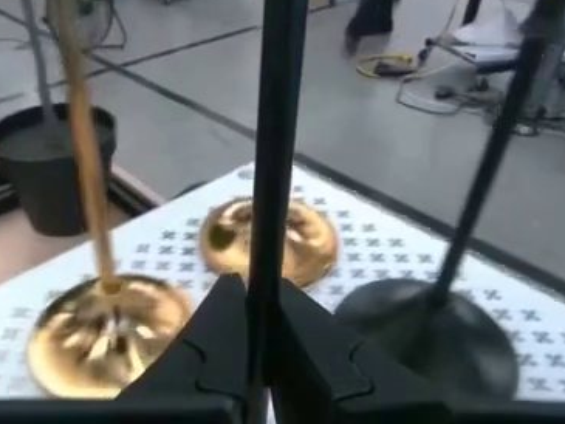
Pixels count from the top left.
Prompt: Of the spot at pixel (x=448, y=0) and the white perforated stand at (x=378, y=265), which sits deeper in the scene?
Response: The more distant is the spot at pixel (x=448, y=0).

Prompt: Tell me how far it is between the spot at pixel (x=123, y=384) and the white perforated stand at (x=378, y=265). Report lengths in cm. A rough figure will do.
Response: ~13 centimeters

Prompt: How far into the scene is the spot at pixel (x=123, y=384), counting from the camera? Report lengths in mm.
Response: Its depth is about 171 millimeters.

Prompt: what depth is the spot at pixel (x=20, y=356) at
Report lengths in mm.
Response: Depth: 183 millimeters.

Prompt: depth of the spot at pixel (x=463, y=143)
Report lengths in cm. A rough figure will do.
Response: Estimated at 234 centimeters.

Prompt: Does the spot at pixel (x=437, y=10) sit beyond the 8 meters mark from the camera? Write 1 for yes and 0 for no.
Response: 0

